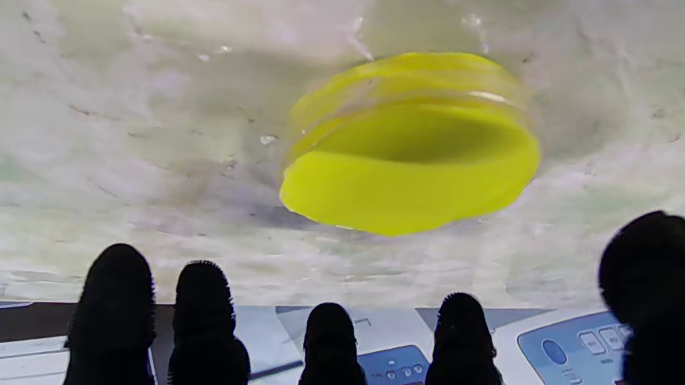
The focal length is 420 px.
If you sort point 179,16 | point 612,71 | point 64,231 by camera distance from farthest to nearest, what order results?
1. point 64,231
2. point 612,71
3. point 179,16

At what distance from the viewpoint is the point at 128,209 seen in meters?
0.183

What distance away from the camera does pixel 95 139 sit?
0.136 meters

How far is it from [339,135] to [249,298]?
10.35 inches

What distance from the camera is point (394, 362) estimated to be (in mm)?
431

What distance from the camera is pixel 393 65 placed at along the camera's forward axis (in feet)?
0.371

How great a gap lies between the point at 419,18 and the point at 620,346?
573 mm

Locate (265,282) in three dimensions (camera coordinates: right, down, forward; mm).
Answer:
(-57, 66, 304)

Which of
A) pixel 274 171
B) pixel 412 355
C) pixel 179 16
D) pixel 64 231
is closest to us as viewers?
pixel 179 16

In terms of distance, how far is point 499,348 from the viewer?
1.553 ft

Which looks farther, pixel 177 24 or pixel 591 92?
pixel 591 92

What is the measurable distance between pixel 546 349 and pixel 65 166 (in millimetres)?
515

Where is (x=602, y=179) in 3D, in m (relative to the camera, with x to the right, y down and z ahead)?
(0.112, -0.006, 0.186)

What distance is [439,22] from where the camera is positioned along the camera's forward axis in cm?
10.5

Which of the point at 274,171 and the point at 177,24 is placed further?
the point at 274,171

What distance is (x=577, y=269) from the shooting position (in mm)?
322

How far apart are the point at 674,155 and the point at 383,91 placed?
0.447 feet

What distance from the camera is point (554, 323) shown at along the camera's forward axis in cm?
51.1

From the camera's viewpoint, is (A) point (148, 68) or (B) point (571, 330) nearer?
(A) point (148, 68)

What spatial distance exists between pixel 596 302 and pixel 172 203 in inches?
17.60

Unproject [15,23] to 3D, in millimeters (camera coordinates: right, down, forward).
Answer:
(-75, -39, 94)

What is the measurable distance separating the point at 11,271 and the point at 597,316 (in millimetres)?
606

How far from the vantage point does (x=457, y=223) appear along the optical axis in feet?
0.729
